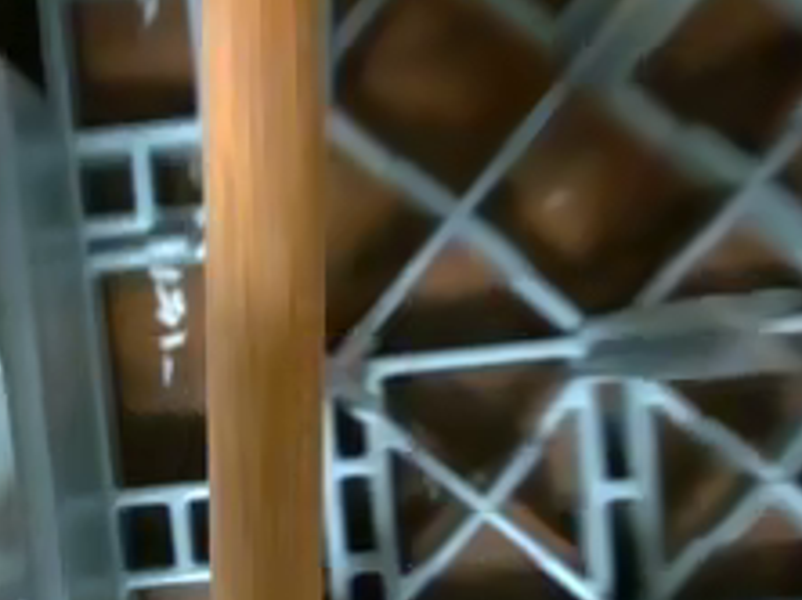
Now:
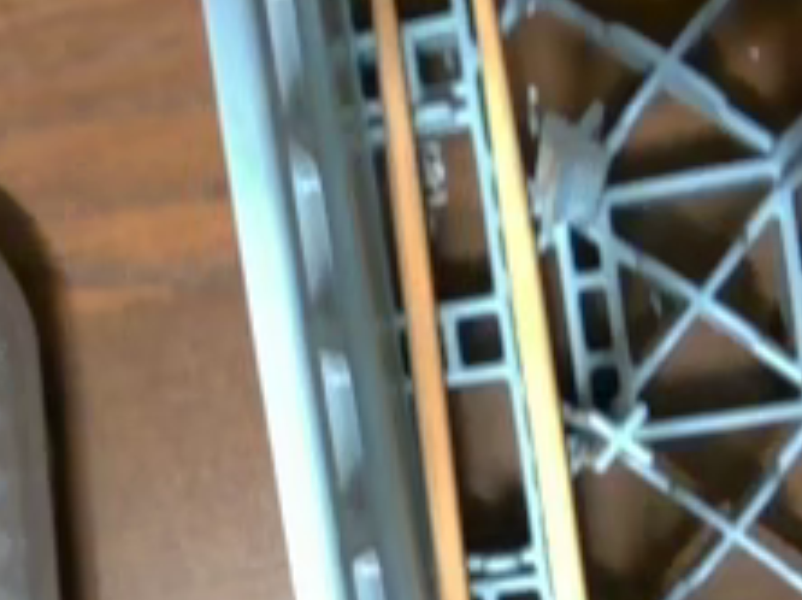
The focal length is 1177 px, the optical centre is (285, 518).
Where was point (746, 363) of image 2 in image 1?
[532, 579]
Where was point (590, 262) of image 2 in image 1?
[355, 445]
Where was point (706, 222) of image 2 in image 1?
[494, 403]
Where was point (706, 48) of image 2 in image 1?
[502, 196]
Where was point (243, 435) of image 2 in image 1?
out of view
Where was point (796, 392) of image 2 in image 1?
out of view
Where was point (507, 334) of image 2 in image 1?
hidden
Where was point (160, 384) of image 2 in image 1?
out of view
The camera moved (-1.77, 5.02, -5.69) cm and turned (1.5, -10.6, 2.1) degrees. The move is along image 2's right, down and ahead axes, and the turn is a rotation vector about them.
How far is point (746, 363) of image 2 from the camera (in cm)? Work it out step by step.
In image 1: (532, 579)
Lens distortion: small
Without the rotation = (532, 579) rotated by (-1.5, 10.6, -2.1) degrees = (775, 601)
Parallax in y = 601 - 363 = 238 px
Pixels from centre = 601 - 518 = 83 px
Depth = (focal length × move down - pixels from centre × move ahead) / parallax = (1177 × 5.02 - 83 × (-5.69)) / 238 = (5908.54 - (-472.27)) / 238 = 6380.81 / 238 = 26.8 cm
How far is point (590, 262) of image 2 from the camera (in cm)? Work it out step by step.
In image 1: (355, 445)
Lens distortion: small
Without the rotation = (355, 445) rotated by (-1.5, 10.6, -2.1) degrees = (576, 468)
Parallax in y = 468 - 262 = 206 px
Pixels from centre = 468 - 518 = -50 px
Depth = (focal length × move down - pixels from centre × move ahead) / parallax = (1177 × 5.02 - (-50) × (-5.69)) / 206 = (5908.54 - 284.5) / 206 = 5624.04 / 206 = 27.3 cm
